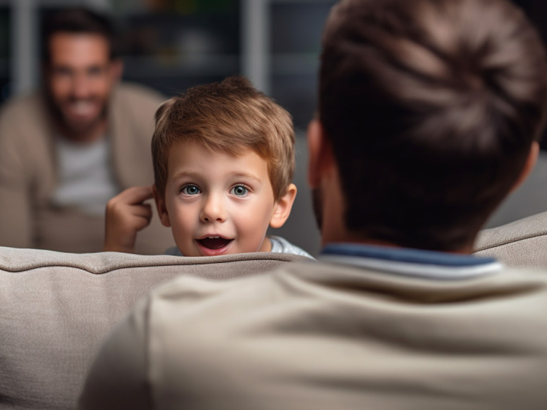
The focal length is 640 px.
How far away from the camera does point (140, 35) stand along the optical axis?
4.29 meters

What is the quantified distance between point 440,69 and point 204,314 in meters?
0.26

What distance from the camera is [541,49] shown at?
53 centimetres

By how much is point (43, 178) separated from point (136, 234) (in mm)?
1487

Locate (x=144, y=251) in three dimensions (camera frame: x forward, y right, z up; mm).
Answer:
(1029, -207, -75)

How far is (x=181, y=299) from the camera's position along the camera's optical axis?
533 mm

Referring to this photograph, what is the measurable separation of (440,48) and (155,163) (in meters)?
0.71

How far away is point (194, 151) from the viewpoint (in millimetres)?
1033

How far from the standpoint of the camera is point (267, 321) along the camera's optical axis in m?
0.50

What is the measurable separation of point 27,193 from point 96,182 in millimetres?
270

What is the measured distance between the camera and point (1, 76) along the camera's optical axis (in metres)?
4.22

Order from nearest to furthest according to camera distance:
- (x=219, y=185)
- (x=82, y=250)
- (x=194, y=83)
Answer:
(x=219, y=185) < (x=82, y=250) < (x=194, y=83)

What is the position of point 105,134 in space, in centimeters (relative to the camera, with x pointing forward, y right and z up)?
(256, -67, 28)

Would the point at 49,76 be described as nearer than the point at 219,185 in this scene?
No

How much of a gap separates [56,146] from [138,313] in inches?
83.9

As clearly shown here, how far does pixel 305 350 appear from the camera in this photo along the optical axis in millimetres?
505

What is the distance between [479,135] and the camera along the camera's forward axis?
49 cm

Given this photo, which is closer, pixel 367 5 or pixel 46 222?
pixel 367 5

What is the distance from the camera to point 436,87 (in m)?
0.48

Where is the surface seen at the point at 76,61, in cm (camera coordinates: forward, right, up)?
(257, -79, 58)

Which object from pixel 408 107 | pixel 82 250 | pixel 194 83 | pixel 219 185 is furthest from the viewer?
pixel 194 83

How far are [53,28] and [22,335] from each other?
2150 millimetres

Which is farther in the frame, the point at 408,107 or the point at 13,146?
the point at 13,146
